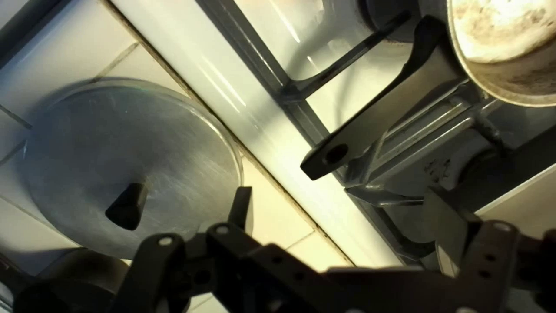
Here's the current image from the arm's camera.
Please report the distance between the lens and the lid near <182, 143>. Roughly 22.7 centimeters from the viewpoint.
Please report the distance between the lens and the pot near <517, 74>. Roughly 21.5 centimeters from the viewpoint.
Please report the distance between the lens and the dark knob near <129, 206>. Roughly 20.9 centimeters from the viewpoint.
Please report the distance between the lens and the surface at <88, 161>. Roughly 22.3 centimeters from the viewpoint.
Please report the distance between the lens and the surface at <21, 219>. Roughly 26.2 centimeters from the viewpoint.
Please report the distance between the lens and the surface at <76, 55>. Roughly 21.3 centimeters from the viewpoint.
